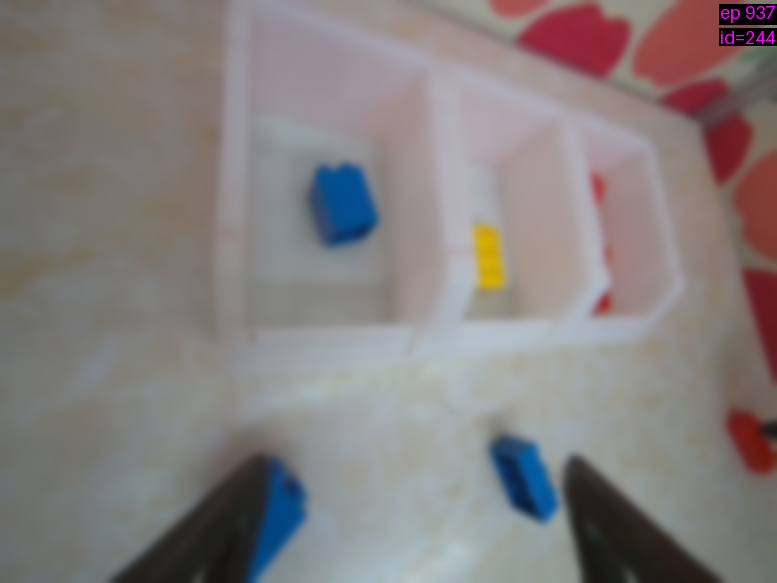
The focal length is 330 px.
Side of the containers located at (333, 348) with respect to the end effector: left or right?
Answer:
Left.
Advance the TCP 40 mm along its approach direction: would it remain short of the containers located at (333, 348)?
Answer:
Yes.
